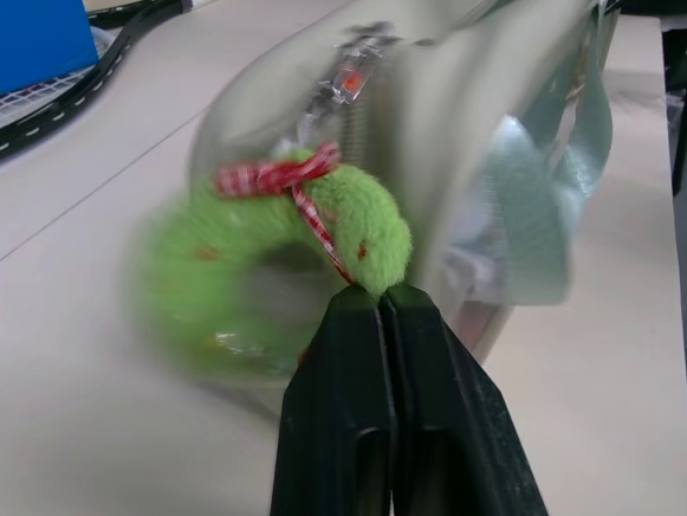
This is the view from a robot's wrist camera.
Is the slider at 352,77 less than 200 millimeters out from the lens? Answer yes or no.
Yes.

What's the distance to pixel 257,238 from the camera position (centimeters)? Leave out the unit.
11.1

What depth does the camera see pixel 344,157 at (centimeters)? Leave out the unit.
11.4

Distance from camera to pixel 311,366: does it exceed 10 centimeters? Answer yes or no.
No.

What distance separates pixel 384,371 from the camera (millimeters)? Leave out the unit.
66

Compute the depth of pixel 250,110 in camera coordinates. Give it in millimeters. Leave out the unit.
124

